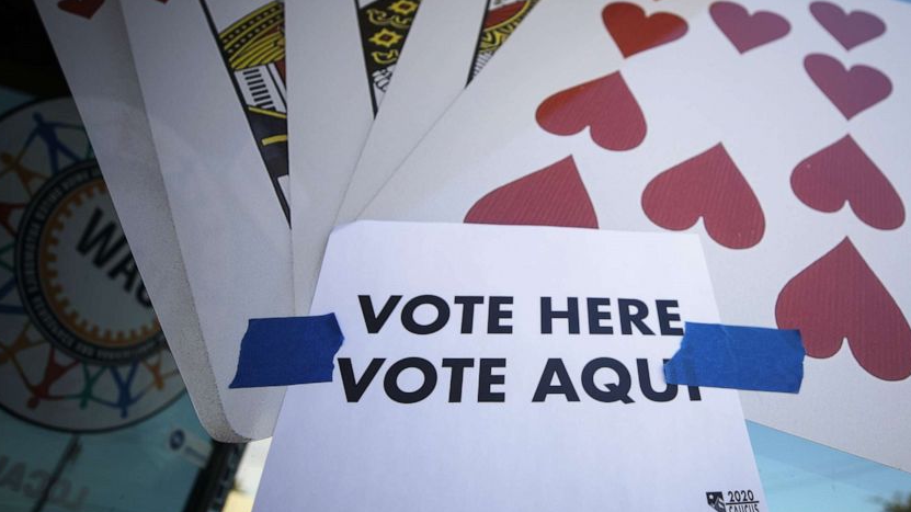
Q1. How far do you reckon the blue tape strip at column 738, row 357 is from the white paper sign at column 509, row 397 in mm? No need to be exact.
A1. Roughly 157 mm.

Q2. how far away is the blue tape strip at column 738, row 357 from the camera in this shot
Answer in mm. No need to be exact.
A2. It's roughly 489 mm from the lens.

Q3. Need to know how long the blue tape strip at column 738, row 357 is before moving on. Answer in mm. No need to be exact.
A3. Around 87 mm long.

